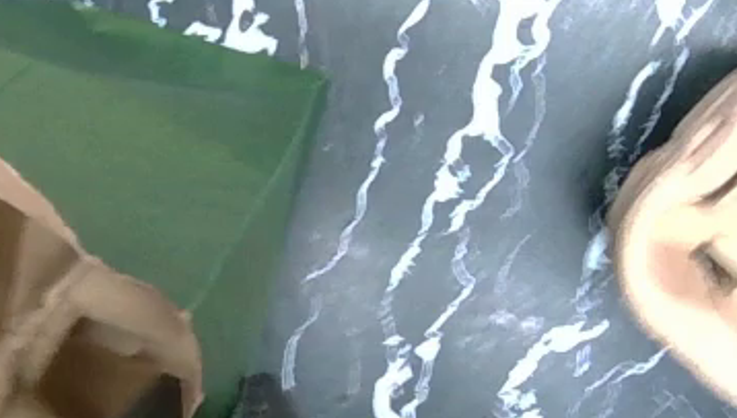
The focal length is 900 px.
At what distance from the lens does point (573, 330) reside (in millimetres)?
378

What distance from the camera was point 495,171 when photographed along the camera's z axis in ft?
1.195

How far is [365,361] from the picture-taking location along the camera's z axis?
1.257ft

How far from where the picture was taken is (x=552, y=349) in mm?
380

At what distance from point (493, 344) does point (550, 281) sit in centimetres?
3.5

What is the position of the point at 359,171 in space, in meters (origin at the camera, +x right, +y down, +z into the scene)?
(-0.005, -0.014, 0.365)

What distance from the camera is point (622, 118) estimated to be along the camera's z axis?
359mm

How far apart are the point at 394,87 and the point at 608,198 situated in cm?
9.5

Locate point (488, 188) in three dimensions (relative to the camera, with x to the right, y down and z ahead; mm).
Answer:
(46, -7, 366)

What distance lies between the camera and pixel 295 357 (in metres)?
0.383

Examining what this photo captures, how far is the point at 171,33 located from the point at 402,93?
0.092 meters

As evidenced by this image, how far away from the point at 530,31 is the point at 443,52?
0.032 m

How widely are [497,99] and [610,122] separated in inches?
1.72

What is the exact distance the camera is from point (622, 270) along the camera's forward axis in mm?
310

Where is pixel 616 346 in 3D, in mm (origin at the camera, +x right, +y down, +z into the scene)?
(101, 57, 380)

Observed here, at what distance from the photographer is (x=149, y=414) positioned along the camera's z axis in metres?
0.115

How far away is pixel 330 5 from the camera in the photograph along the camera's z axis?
350 millimetres
